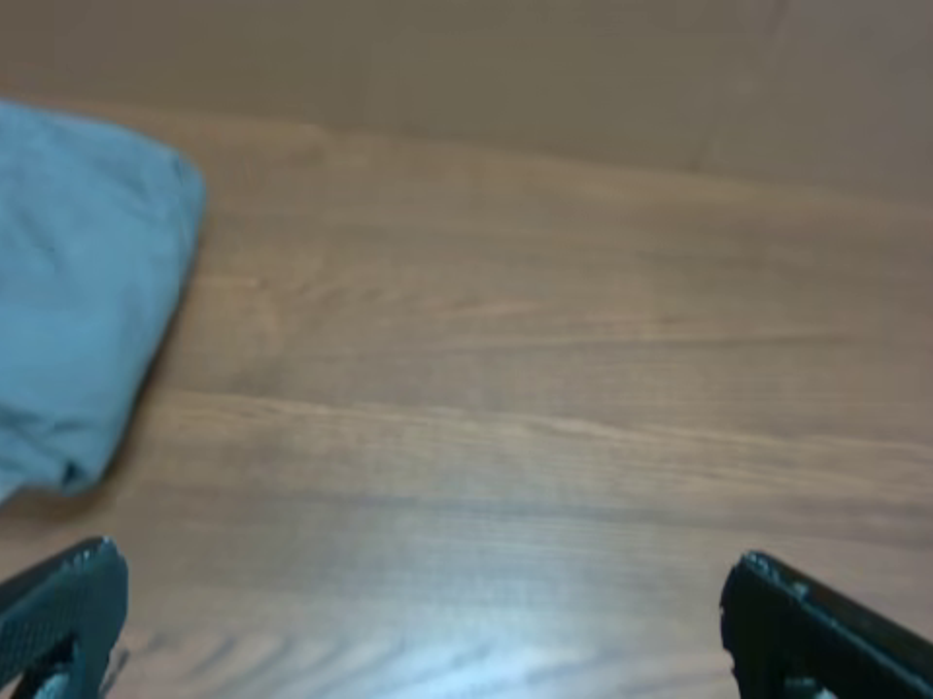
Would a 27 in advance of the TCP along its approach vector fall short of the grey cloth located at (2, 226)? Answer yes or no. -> No.
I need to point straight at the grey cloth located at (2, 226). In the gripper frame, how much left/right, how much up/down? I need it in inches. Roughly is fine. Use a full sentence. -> To center the grey cloth located at (2, 226) on the tool axis, the gripper moves 10 in left and 1 in down.
